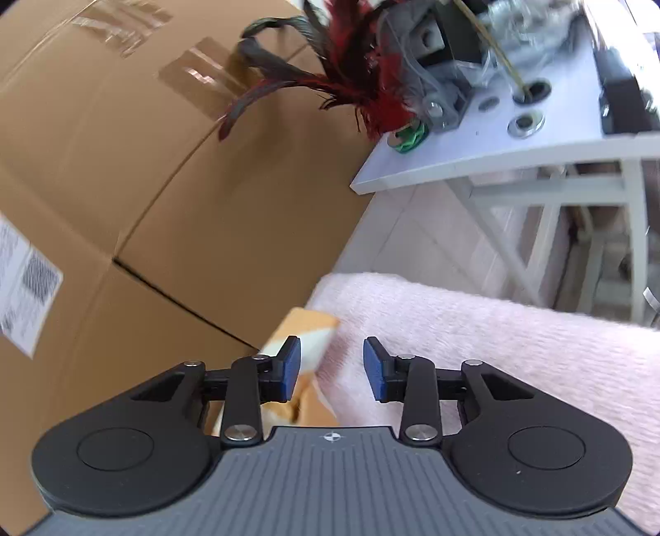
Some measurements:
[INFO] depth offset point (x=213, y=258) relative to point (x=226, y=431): 7 in
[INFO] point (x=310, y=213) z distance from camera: 11 in
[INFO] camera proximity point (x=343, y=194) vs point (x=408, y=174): point (x=408, y=174)
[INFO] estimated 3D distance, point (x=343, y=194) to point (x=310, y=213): 2 in
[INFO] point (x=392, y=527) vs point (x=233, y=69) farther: point (x=233, y=69)
